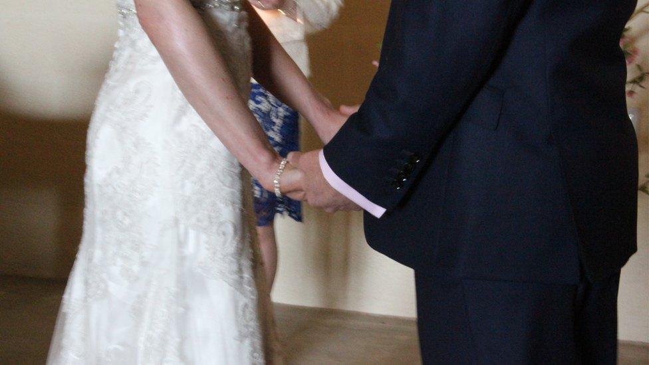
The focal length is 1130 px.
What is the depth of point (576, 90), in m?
1.115
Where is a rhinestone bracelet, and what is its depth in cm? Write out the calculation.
Pixel: (278, 178)
Edge pixels: (277, 198), (283, 159)
Size in pixels = √((283 − 277)² + (198 − 159)²) = 39 px
Actual size ≈ 4.6 cm
Distance = focal length × actual size ÷ size in pixels = 1130 × 4.6 ÷ 39 = 133.3 cm
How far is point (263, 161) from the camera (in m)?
1.333
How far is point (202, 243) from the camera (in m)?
1.446
